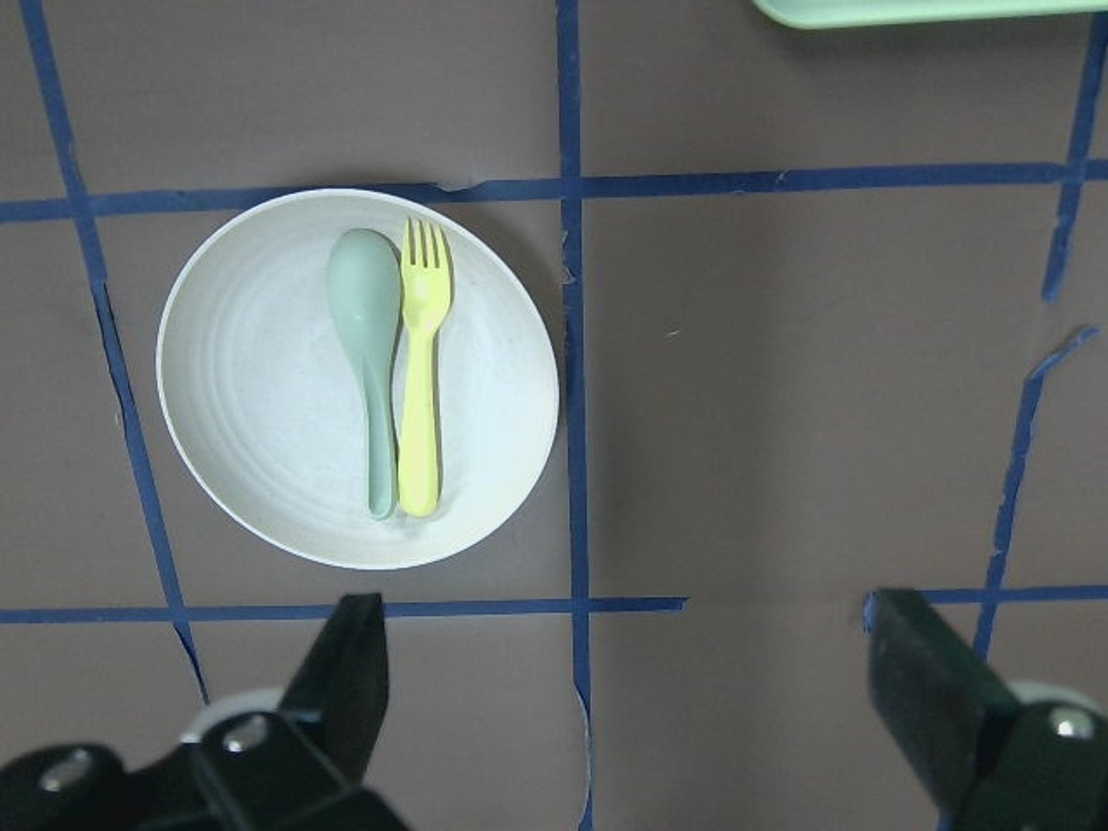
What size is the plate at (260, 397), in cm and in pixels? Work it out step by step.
Actual span ≈ 19.7 cm
Opposite edges: (173, 287), (540, 471)
Apparent span = √((540 - 173)² + (471 - 287)²) = 411 px
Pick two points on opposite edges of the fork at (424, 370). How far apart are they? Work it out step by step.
Actual span ≈ 15.3 cm
Opposite edges: (423, 515), (426, 224)
Apparent span = √((426 - 423)² + (515 - 224)²) = 291 px
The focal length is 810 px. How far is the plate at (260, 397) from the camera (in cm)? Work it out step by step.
Distance = focal length · actual span / apparent span = 810 · 19.7 / 411 = 38.8 cm
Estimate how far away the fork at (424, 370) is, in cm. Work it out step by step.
Distance = focal length · actual span / apparent span = 810 · 15.3 / 291 = 42.6 cm
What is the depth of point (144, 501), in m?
0.45
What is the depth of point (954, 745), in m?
0.11
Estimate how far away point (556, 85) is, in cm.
37.0
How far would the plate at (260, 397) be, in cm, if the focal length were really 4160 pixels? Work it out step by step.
Distance = focal length · actual span / apparent span = 4160 · 19.7 / 411 = 199.4 cm
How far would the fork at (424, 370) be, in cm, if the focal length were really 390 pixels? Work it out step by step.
Distance = focal length · actual span / apparent span = 390 · 15.3 / 291 = 20.5 cm
